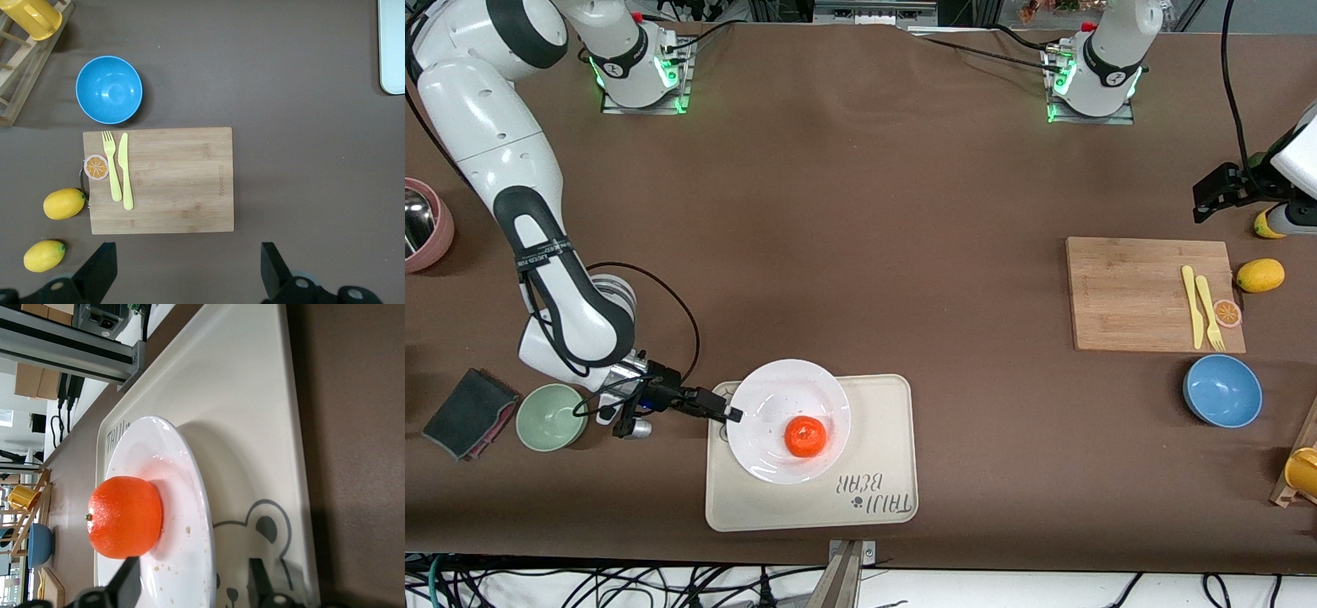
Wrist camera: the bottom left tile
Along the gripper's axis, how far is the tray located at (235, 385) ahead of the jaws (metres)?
About 0.047 metres along the axis.
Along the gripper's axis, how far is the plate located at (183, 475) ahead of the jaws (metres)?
About 0.073 metres along the axis.
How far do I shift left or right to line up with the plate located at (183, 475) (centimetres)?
1.3 centimetres left or so.
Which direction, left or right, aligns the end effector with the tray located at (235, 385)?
Going by the photo, right.
